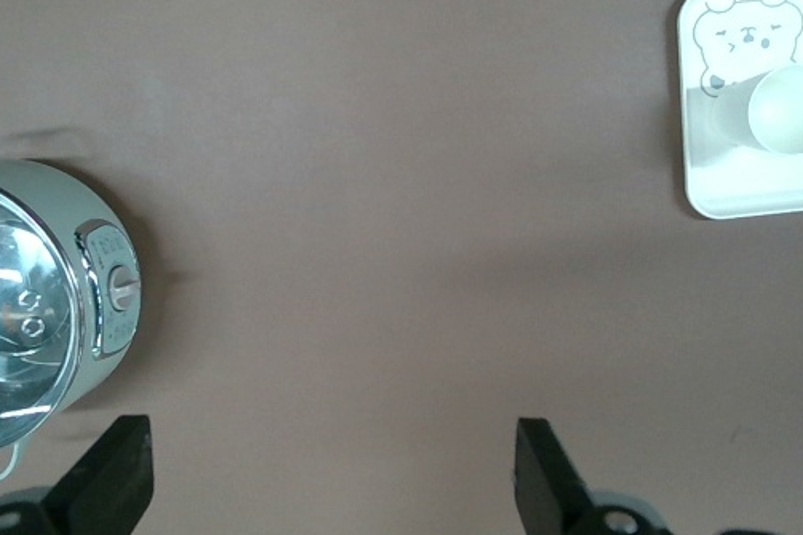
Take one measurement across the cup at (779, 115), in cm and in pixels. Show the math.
True size ≈ 7.1 cm
Endpoints: (766, 74), (792, 153)
Size in the image = √((792 - 766)² + (153 - 74)²) = 83 px
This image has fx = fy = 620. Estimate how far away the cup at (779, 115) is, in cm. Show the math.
Depth = focal length · true size / size in the image = 620 · 7.1 / 83 = 53.0 cm
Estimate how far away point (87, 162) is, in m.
0.621
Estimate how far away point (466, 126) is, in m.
0.605
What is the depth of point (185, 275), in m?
0.632
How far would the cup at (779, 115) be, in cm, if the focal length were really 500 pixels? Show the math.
Depth = focal length · true size / size in the image = 500 · 7.1 / 83 = 42.8 cm
